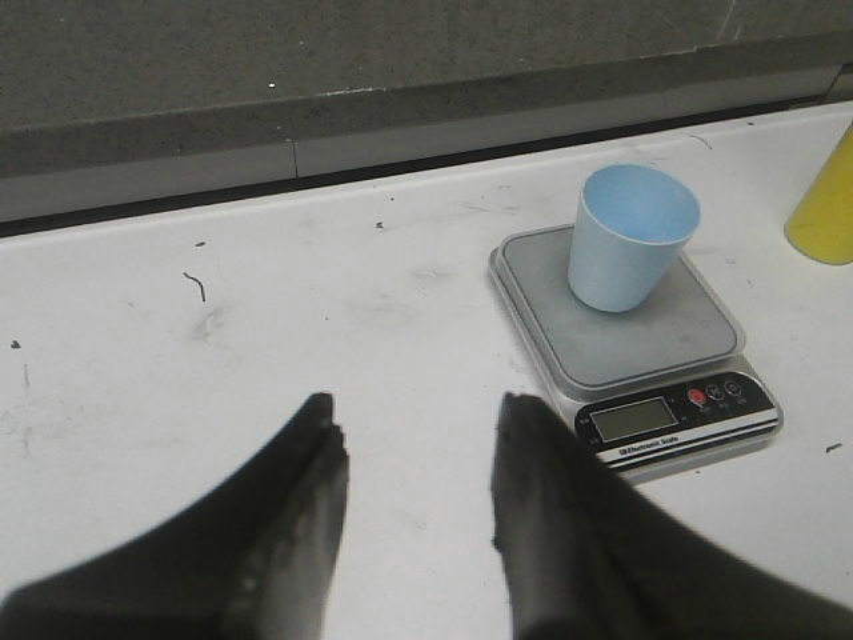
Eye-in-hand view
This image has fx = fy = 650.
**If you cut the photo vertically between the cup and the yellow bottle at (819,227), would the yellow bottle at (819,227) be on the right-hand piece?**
yes

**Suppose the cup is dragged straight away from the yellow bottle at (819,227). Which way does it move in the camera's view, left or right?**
left

